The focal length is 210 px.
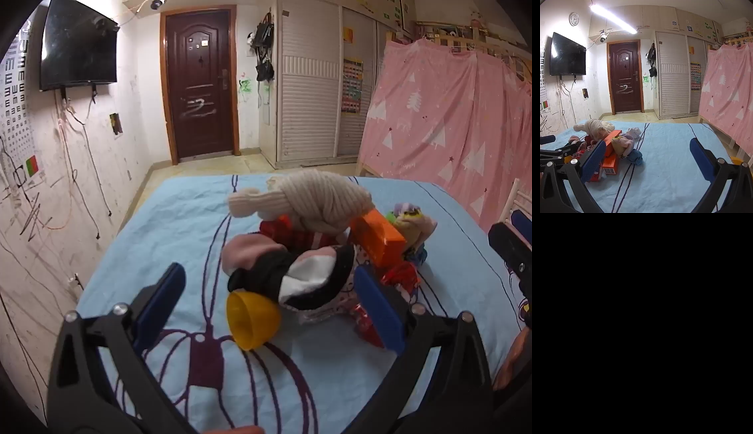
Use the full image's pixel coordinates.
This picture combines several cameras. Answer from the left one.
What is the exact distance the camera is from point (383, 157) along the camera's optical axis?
1535mm

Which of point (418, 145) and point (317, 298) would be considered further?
point (418, 145)

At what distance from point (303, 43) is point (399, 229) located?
2.174 m

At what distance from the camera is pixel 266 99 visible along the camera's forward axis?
201.0 cm

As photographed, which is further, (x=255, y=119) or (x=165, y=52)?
(x=255, y=119)

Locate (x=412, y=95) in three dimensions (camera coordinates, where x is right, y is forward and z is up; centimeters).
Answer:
(113.5, 112.2, 91.0)

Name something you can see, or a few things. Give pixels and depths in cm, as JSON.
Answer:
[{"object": "yellow plastic half-shell", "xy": [253, 321], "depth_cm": 11.0}, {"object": "orange box", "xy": [379, 237], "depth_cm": 15.2}]

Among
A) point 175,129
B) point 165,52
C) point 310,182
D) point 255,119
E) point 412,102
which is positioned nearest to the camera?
point 310,182

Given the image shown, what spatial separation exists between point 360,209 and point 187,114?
8.490 ft

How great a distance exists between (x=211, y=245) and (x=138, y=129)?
2.329m

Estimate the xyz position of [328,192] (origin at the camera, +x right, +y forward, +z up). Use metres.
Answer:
(0.047, 0.158, 0.015)

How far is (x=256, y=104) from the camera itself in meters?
2.341

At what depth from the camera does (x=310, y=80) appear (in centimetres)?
177.4

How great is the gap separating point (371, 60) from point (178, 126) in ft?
8.428

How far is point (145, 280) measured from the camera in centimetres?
16.4

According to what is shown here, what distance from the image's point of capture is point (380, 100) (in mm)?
1435

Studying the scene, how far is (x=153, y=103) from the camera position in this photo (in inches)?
75.66

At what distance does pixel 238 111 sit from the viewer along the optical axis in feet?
7.691
